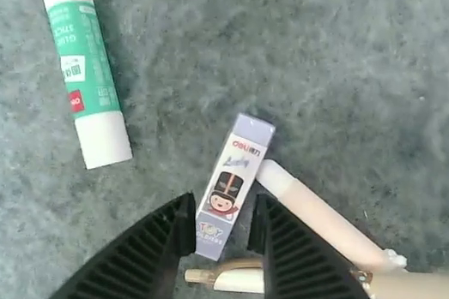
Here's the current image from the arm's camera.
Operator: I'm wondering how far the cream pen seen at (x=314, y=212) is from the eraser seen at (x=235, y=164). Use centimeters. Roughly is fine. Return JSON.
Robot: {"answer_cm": 4}
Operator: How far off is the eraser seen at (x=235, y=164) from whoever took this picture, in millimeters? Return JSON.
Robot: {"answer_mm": 152}
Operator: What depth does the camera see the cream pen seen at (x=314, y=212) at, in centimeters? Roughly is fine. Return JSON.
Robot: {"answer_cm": 16}
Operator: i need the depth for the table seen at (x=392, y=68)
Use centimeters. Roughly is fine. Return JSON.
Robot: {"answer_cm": 16}
